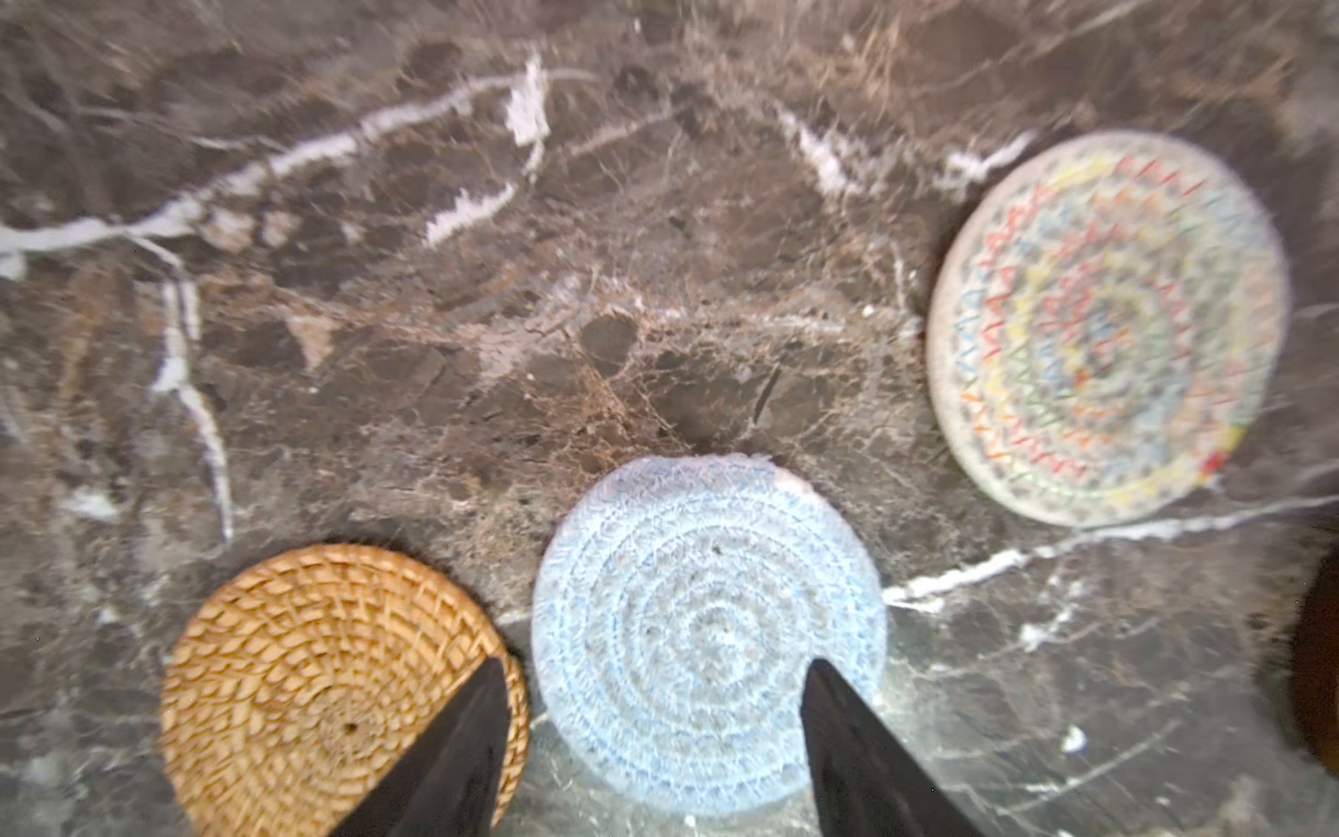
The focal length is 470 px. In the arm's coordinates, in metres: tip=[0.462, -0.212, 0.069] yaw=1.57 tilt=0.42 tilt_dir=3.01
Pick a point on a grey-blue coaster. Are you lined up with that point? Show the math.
Grey-blue coaster: at (688, 630)
Going straight down, the gripper lands at: (639, 595)
Error right in the picture ≈ 0.014 m
Error up in the picture ≈ -0.010 m
Picture right, in the arm's axes = (cos(yaw), sin(yaw)) = (cos(1.57), sin(1.57)) = (0.001, 1.000)
Picture up, in the arm's axes = (-sin(yaw), cos(yaw)) = (-1.000, 0.001)
Move = error right * picture right + error up * picture up = 0.014 * (0.001, 1.000) + (-0.010) * (-1.000, 0.001) = (0.010, 0.014) m
New position = tip + move = (0.462, -0.212) + (0.010, 0.014) = (0.472, -0.198) m
Distance to move = sqrt(0.010^2 + 0.014^2) = 0.017 m
Lined up (within 0.02 m)? 0.017 < 0.02, so yes
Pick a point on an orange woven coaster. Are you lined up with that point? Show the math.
Orange woven coaster: at (312, 689)
Going straight down, the gripper lands at: (639, 595)
Error right in the picture ≈ -0.097 m
Error up in the picture ≈ -0.025 m
Picture right, in the arm's axes = (cos(yaw), sin(yaw)) = (cos(1.57), sin(1.57)) = (0.001, 1.000)
Picture up, in the arm's axes = (-sin(yaw), cos(yaw)) = (-1.000, 0.001)
Move = error right * picture right + error up * picture up = -0.097 * (0.001, 1.000) + (-0.025) * (-1.000, 0.001) = (0.025, -0.097) m
New position = tip + move = (0.462, -0.212) + (0.025, -0.097) = (0.487, -0.309) m
Distance to move = sqrt(0.025^2 + (-0.097)^2) = 0.100 m
Lined up (within 0.02 m)? 0.100 >= 0.02, so no
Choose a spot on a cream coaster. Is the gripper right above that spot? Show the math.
Cream coaster: at (1101, 326)
Going straight down, the gripper lands at: (639, 595)
Error right in the picture ≈ 0.135 m
Error up in the picture ≈ 0.073 m
Picture right, in the arm's axes = (cos(yaw), sin(yaw)) = (cos(1.57), sin(1.57)) = (0.001, 1.000)
Picture up, in the arm's axes = (-sin(yaw), cos(yaw)) = (-1.000, 0.001)
Move = error right * picture right + error up * picture up = 0.135 * (0.001, 1.000) + 0.073 * (-1.000, 0.001) = (-0.073, 0.135) m
New position = tip + move = (0.462, -0.212) + (-0.073, 0.135) = (0.389, -0.077) m
Distance to move = sqrt((-0.073)^2 + 0.135^2) = 0.153 m
Lined up (within 0.02 m)? 0.153 >= 0.02, so no
